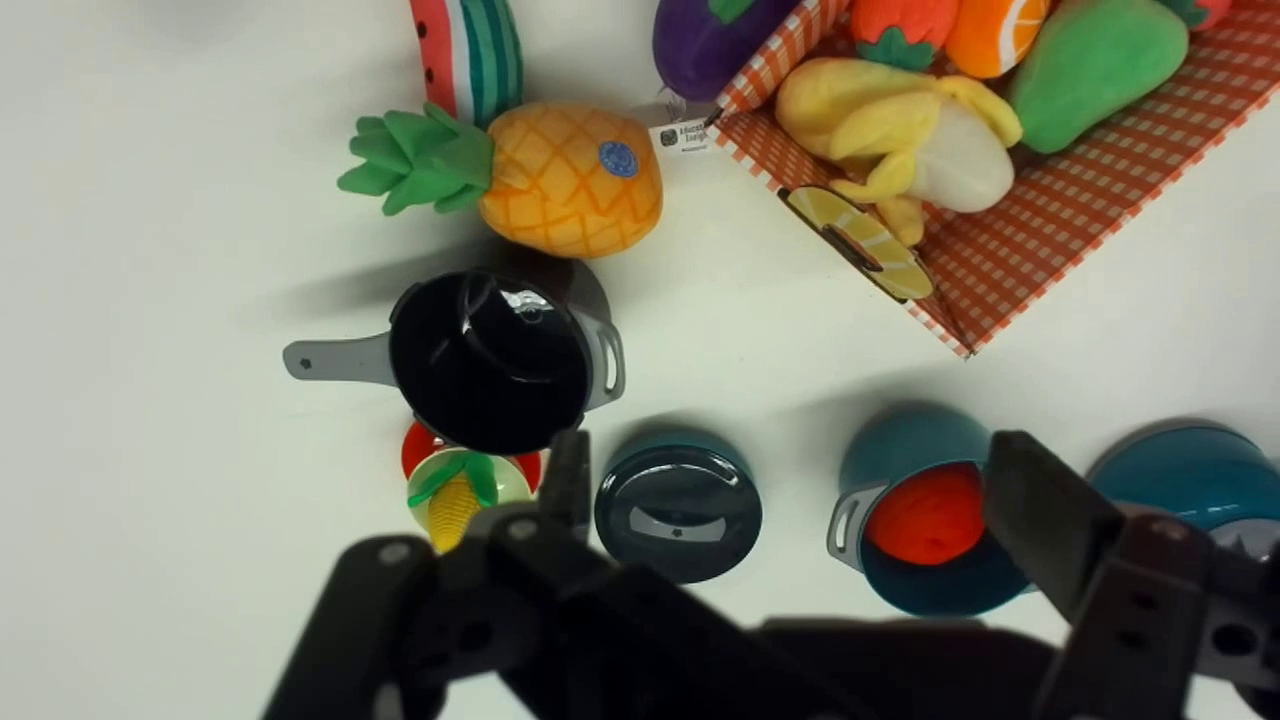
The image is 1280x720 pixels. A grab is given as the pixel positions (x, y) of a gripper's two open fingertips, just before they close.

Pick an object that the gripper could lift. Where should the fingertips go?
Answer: [[417, 233], [443, 96]]

